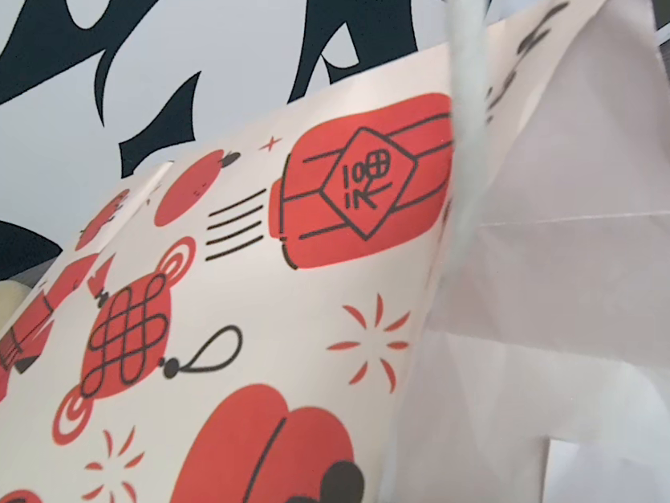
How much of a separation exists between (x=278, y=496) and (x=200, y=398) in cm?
3.8

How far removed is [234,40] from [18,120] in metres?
0.19

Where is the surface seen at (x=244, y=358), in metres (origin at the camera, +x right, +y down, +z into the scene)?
(-0.023, 0.026, 0.144)

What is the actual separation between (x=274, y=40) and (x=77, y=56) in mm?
157

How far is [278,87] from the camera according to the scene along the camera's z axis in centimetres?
48.4

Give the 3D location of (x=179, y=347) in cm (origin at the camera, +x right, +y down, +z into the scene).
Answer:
(-4.5, 2.6, 16.2)

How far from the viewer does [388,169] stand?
0.505ft

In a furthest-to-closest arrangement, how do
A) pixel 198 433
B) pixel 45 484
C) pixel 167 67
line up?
1. pixel 167 67
2. pixel 45 484
3. pixel 198 433

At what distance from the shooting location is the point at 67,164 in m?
0.49

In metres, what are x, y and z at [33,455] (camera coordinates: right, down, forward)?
(-0.094, 0.059, 0.176)

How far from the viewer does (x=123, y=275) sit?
0.21 metres

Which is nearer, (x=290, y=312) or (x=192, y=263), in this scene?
(x=290, y=312)

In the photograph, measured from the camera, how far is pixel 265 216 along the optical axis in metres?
0.18

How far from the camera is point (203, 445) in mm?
135

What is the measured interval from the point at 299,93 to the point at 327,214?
1.168 feet

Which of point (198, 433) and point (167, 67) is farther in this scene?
point (167, 67)

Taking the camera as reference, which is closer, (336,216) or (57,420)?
(336,216)

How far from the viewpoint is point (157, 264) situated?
0.646 feet

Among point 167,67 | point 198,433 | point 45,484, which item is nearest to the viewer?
point 198,433

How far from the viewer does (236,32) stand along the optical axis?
45.0cm

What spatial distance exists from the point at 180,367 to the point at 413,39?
40.5 centimetres

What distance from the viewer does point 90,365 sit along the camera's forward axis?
18.7cm

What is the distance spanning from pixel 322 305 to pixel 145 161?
1.345ft
